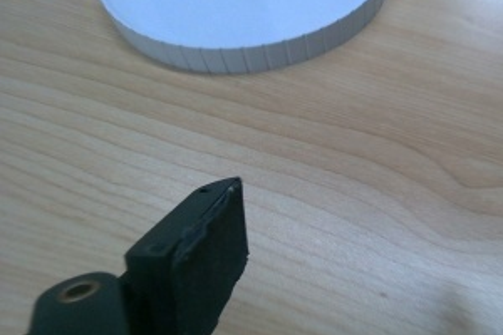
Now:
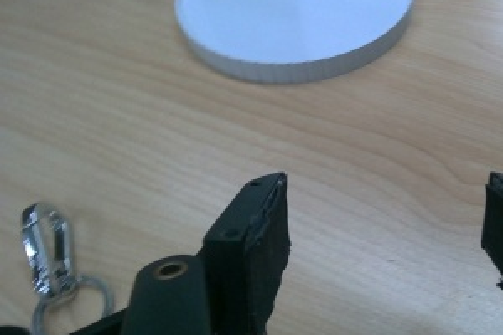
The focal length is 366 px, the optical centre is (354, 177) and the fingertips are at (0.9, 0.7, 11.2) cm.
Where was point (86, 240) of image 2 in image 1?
out of view
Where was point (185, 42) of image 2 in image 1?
[111, 26]
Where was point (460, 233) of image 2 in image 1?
[466, 251]
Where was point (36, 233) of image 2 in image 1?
out of view
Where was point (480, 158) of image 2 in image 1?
[482, 154]
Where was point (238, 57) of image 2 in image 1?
[177, 42]
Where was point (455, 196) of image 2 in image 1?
[455, 205]
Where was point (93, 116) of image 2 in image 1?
out of view
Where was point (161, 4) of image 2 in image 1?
out of view
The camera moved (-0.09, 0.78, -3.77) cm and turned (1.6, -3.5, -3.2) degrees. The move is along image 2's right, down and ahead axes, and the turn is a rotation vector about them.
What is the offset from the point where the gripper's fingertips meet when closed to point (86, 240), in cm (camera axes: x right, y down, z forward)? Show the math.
Same point in image 1: out of view, so can't triangulate
Estimated depth ≈ 17.4 cm
Right of the camera ≈ -12.9 cm
Down from the camera ≈ 3.0 cm
From the fingertips = (right, down, depth) - fingertips = (-12.9, 3.0, 17.4) - (0.9, 0.7, 11.2) = (-13.8, 2.3, 6.2) cm
Between the fingers? no
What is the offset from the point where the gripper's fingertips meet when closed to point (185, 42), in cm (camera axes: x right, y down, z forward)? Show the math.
Same point in image 1: (111, 26)
Lens distortion: small
With the camera's turn undone = (111, 26) rotated by (-1.6, 3.5, 3.2) degrees = (152, 31)
Parallax in x = 152 - 185 = -33 px
Pixels from centre = 152 - 354 = -202 px
Depth = (focal length × move right - pixels from centre × move ahead) / parallax = (366 × (-0.09) - (-202) × (-3.77)) / (-33) = (-32.94 - 761.54) / (-33) = -794.48 / (-33) = 24.1 cm
Right of the camera ≈ -11.3 cm
Down from the camera ≈ -8.9 cm
From the fingertips = (right, down, depth) - fingertips = (-11.3, -8.9, 24.1) - (0.9, 0.7, 11.2) = (-12.2, -9.6, 12.9) cm
Between the fingers? no
